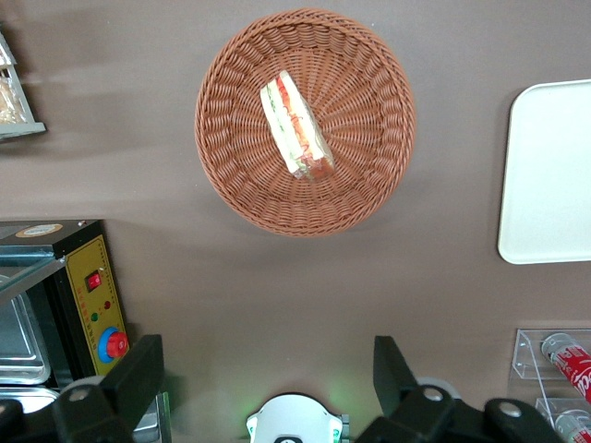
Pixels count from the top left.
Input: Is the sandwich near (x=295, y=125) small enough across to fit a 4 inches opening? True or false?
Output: True
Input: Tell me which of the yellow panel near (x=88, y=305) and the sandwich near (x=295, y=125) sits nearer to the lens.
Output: The sandwich
